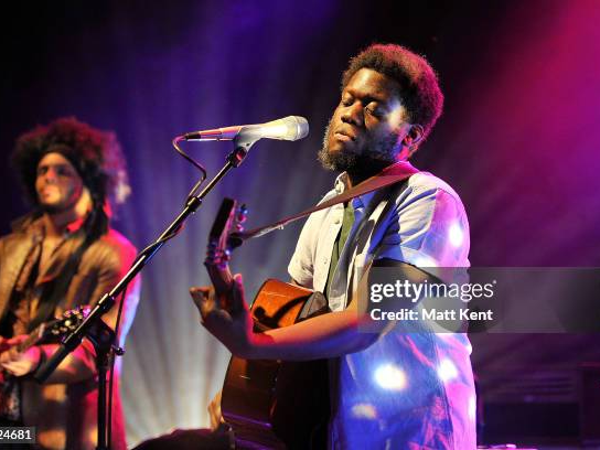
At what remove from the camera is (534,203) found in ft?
18.0

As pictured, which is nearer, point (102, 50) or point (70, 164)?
point (70, 164)

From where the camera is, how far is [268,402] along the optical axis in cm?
250

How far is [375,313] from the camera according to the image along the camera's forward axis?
7.51 ft

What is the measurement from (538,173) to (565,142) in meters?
0.29

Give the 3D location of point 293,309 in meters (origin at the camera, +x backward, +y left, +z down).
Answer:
(-2.62, 0.02, 0.31)

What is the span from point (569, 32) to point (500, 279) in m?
1.93

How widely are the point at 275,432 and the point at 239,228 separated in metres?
0.79

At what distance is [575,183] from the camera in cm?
535

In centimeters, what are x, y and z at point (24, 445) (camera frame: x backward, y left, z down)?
(-434, 165, 132)

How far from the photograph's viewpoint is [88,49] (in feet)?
20.4

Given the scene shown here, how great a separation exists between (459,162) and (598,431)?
2202mm

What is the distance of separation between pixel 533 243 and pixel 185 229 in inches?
109

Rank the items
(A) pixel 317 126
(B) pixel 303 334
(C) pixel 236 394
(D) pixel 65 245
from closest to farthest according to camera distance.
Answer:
(B) pixel 303 334 < (C) pixel 236 394 < (D) pixel 65 245 < (A) pixel 317 126

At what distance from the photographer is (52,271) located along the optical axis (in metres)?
4.77

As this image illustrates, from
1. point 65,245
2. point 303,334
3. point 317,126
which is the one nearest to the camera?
point 303,334

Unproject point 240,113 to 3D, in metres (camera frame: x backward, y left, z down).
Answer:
(-5.99, 0.49, -0.93)

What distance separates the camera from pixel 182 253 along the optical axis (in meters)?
6.03

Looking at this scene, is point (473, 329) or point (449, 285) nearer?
point (449, 285)

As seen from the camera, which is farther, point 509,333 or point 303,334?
point 509,333

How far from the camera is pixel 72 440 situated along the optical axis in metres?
4.31

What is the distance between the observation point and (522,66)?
554 centimetres

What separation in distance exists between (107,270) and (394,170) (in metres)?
2.59
